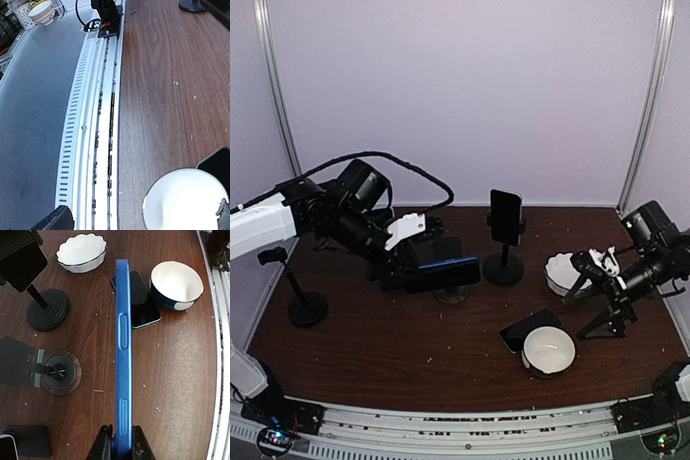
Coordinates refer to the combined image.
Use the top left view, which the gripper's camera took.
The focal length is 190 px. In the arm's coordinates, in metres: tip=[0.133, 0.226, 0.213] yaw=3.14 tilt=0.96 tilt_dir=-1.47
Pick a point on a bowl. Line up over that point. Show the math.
Bowl: pixel (183, 207)
Spot straight below the gripper: (163, 217)
Offset right in the picture ~ 0.026 m
Offset up in the picture ~ 0.011 m
Picture right, in the arm's axes = (cos(yaw), sin(yaw)) = (cos(3.14), sin(3.14)) = (-1.000, 0.002)
Picture up, in the arm's axes = (-sin(yaw), cos(yaw)) = (-0.002, -1.000)
Move = offset right * picture right + offset up * picture up = 0.026 * (-1.000, 0.002) + 0.011 * (-0.002, -1.000) = (-0.026, -0.011) m
Goal = tip + move = (0.133, 0.226) + (-0.026, -0.011) = (0.107, 0.215) m
Length of the move = sqrt((-0.026)**2 + (-0.011)**2) = 0.028 m
Lined up to begin with (within 0.02 m)? 0.028 >= 0.02, so no
